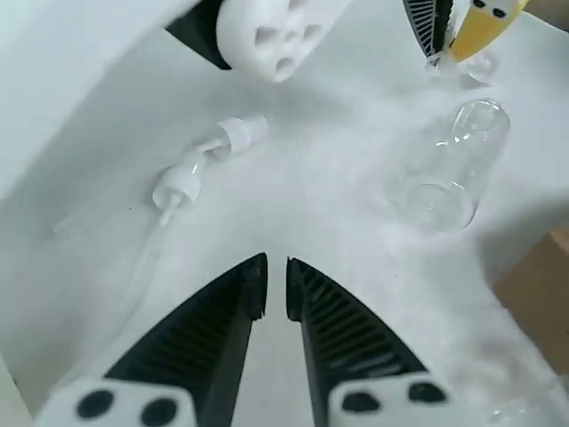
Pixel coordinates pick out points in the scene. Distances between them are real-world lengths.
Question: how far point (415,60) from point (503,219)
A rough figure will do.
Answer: approx. 7 inches

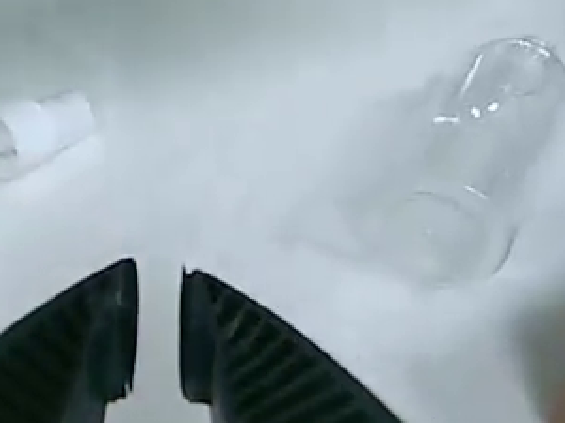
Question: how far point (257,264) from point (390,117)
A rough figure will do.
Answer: approx. 4 inches

